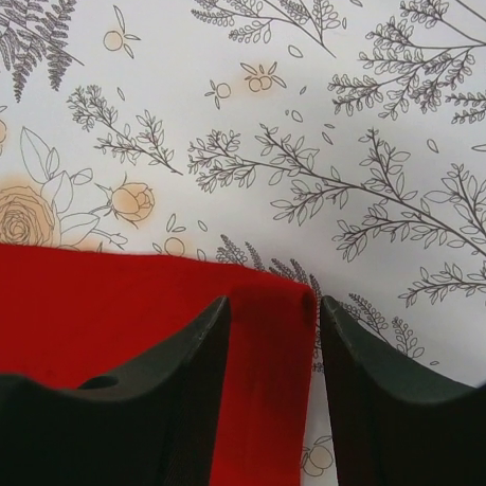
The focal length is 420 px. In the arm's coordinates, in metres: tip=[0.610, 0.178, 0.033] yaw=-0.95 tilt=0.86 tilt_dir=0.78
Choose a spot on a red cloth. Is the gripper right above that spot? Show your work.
Red cloth: pixel (57, 318)
Where the gripper would land: (278, 301)
Gap right in the image ≈ -0.097 m
Gap up in the image ≈ -0.010 m
Image right, in the arm's axes = (cos(yaw), sin(yaw)) = (cos(-0.95), sin(-0.95)) = (0.582, -0.813)
Image up, in the arm's axes = (-sin(yaw), cos(yaw)) = (0.813, 0.582)
Move = gap right × image right + gap up × image up = -0.097 × (0.582, -0.813) + (-0.010) × (0.813, 0.582) = (-0.065, 0.073) m
Goal = tip + move = (0.610, 0.178) + (-0.065, 0.073) = (0.545, 0.251) m
Distance to move = √((-0.065)² + 0.073²) = 0.098 m
Lined up (within 0.02 m)? 0.098 ≥ 0.02, so no
